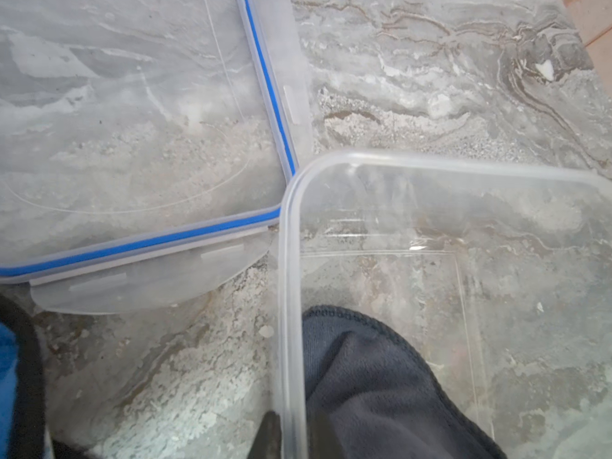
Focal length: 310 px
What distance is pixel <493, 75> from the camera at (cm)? Approximately 25.2 cm
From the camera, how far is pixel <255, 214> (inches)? Approximately 6.5 in
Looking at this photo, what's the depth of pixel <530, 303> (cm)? Approximately 21.5 cm
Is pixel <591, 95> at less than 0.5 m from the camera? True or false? True
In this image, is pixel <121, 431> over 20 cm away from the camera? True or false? False
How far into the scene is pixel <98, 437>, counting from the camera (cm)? Approximately 12.2 cm
